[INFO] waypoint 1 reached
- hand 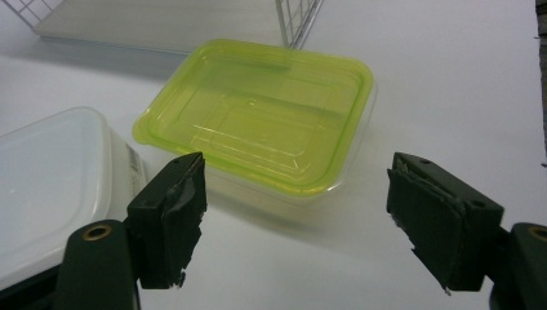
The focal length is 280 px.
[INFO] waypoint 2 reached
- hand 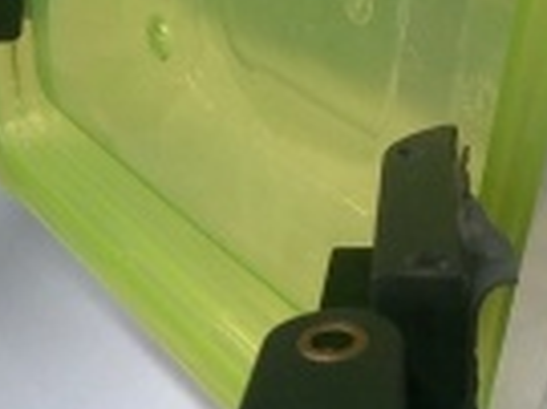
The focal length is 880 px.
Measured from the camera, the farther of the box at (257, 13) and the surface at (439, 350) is the box at (257, 13).
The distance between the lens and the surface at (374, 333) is 7.1 cm.
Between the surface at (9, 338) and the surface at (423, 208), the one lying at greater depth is the surface at (9, 338).
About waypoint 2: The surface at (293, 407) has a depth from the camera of 6.4 cm.
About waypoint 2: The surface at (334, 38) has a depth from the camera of 16.3 cm.
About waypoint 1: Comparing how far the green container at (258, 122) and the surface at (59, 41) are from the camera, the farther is the surface at (59, 41).
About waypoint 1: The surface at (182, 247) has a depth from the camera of 7.5 cm.
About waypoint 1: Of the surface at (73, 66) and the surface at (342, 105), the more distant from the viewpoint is the surface at (73, 66).
